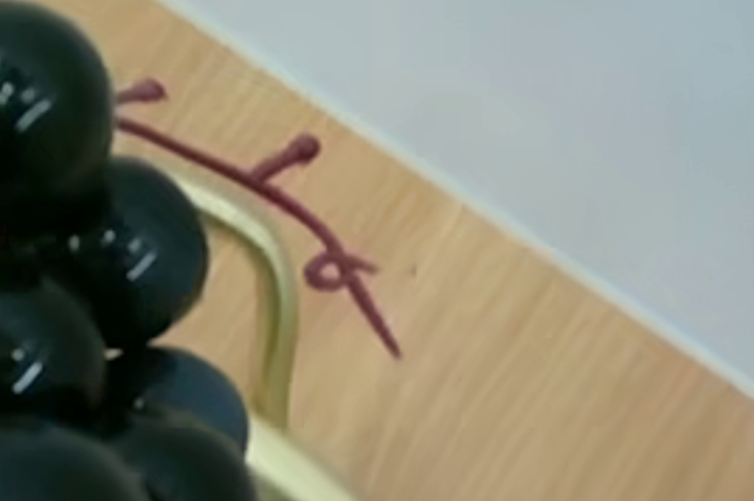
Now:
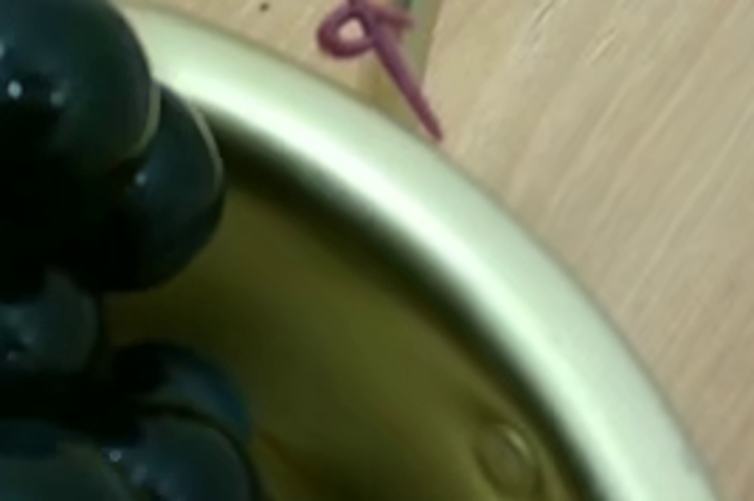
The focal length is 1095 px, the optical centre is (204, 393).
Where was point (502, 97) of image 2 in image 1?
[376, 364]
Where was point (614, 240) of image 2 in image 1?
[459, 469]
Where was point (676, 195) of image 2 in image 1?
[505, 435]
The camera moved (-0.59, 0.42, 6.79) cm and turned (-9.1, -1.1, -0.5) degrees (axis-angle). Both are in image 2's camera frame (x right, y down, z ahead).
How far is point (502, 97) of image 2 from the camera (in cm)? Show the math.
Same point in image 1: (376, 364)
Lens distortion: small
Corrected for the turn = (376, 364) rotated by (9.1, 1.1, 0.5) degrees = (402, 189)
Disparity in x = 402 − 502 = -100 px
Pixels from centre = 402 − 204 = 198 px
Depth = (focal length × move right − pixels from centre × move ahead) / disparity = (1095 × (-0.59) − 198 × 6.79) / (-100) = (-646.05 − 1344.42) / (-100) = -1990.47 / (-100) = 19.9 cm
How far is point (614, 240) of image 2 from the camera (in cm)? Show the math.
Same point in image 1: (459, 469)
Lens distortion: small
Corrected for the turn = (459, 469) rotated by (9.1, 1.1, 0.5) degrees = (482, 297)
Disparity in x = 482 − 614 = -132 px
Pixels from centre = 482 − 204 = 278 px
Depth = (focal length × move right − pixels from centre × move ahead) / disparity = (1095 × (-0.59) − 278 × 6.79) / (-132) = (-646.05 − 1887.62) / (-132) = -2533.67 / (-132) = 19.2 cm
